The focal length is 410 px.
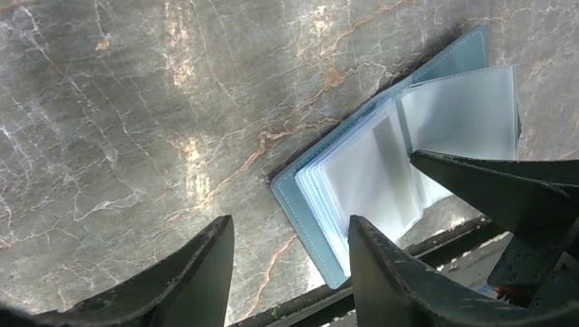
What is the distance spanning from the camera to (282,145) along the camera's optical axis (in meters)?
0.206

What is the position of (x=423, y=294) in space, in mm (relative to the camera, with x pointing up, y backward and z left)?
(-25, -76, -25)

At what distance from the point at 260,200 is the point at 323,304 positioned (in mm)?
110

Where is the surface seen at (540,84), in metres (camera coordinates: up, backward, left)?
(0.061, -0.313, -0.194)

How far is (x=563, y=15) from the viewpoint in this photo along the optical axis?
295 mm

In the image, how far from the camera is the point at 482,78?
231mm

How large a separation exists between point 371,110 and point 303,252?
9.2cm

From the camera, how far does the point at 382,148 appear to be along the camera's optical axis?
232 mm

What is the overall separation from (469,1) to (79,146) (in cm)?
22.1

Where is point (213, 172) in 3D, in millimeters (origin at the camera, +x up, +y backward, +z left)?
(-4, -191, 35)

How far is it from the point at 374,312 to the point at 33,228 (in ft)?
0.443

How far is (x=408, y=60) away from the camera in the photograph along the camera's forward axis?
0.230 metres

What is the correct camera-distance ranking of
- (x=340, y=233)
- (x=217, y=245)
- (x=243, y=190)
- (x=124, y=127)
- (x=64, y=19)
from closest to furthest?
(x=217, y=245) → (x=64, y=19) → (x=124, y=127) → (x=243, y=190) → (x=340, y=233)

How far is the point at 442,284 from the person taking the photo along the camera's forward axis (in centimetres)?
8.3

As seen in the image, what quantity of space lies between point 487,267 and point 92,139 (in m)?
0.363

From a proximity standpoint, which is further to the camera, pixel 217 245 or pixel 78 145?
pixel 78 145

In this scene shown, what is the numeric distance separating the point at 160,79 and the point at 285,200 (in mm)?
90

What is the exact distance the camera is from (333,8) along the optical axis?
0.193 m

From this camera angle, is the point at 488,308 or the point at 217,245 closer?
the point at 488,308

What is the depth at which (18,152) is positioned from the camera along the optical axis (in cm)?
14.7

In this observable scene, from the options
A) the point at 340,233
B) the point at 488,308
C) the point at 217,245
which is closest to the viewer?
the point at 488,308

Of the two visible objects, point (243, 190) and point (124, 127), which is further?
point (243, 190)

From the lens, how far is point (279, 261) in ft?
0.770
